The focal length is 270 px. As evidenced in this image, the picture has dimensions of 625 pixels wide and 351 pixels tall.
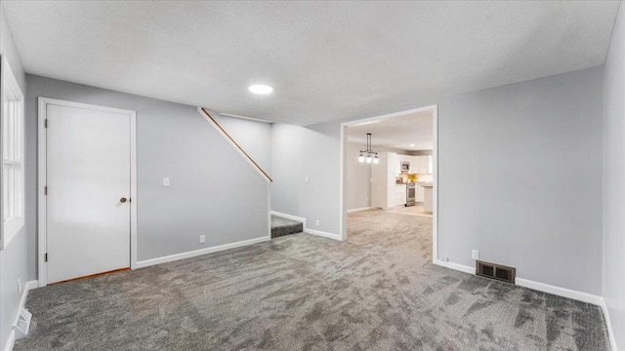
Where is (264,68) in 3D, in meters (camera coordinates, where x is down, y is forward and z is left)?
(-1.08, 2.71, 0.49)

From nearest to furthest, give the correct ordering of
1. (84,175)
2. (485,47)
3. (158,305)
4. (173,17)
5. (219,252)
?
(173,17) < (485,47) < (158,305) < (84,175) < (219,252)

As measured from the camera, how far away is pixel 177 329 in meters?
2.24

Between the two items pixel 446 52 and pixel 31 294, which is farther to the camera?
pixel 31 294

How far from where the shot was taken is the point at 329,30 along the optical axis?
2.00m

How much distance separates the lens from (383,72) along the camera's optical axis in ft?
9.16

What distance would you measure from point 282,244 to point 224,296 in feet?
6.72

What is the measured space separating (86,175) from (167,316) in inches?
83.1

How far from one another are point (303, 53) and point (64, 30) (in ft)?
5.95

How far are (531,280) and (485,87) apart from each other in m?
2.29

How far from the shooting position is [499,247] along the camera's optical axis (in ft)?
10.6

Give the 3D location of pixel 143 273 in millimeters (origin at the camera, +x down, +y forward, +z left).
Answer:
(1267, 3477, 2186)

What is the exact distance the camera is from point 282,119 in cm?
519

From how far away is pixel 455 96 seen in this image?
3.59 metres

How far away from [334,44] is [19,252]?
337cm

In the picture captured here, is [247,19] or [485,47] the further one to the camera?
[485,47]

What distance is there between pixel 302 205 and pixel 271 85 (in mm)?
3160

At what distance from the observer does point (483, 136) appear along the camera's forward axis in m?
3.37

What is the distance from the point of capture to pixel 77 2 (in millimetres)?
1703

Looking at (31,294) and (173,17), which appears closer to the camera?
(173,17)

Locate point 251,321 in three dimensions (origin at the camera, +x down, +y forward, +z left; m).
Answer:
(1.27, 2.35, 0.53)

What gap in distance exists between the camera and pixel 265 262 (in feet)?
12.6

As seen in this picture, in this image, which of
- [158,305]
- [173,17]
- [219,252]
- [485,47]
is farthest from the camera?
[219,252]
